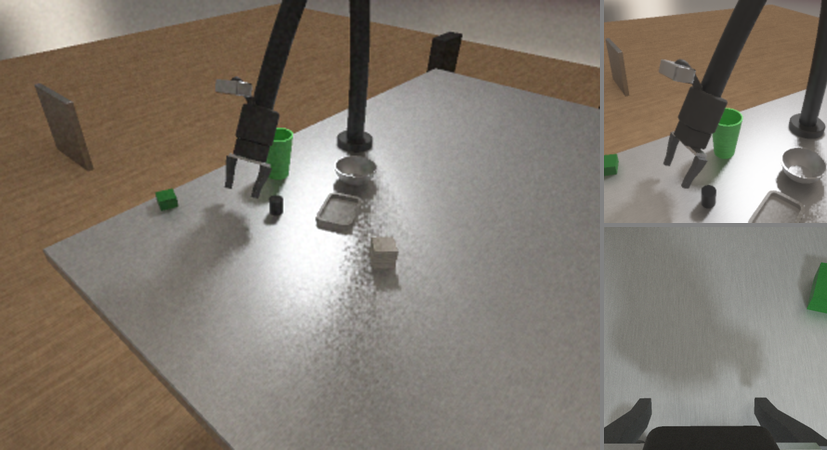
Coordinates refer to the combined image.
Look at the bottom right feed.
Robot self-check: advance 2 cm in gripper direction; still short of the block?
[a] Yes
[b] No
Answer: a
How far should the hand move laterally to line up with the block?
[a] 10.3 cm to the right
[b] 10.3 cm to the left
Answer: a
